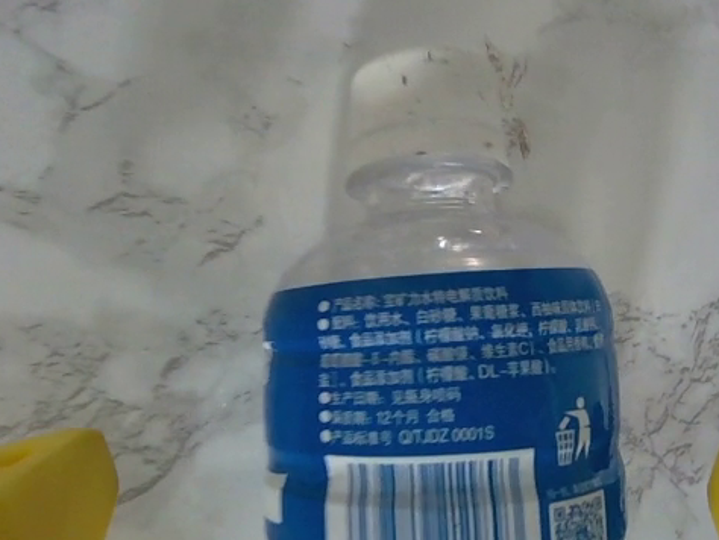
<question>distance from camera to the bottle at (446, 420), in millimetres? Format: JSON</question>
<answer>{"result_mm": 80}</answer>
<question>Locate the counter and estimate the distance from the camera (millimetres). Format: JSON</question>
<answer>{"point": [106, 146], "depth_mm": 128}</answer>
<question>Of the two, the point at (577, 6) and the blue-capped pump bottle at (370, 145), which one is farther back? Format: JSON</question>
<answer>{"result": null}</answer>
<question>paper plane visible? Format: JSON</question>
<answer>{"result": false}</answer>
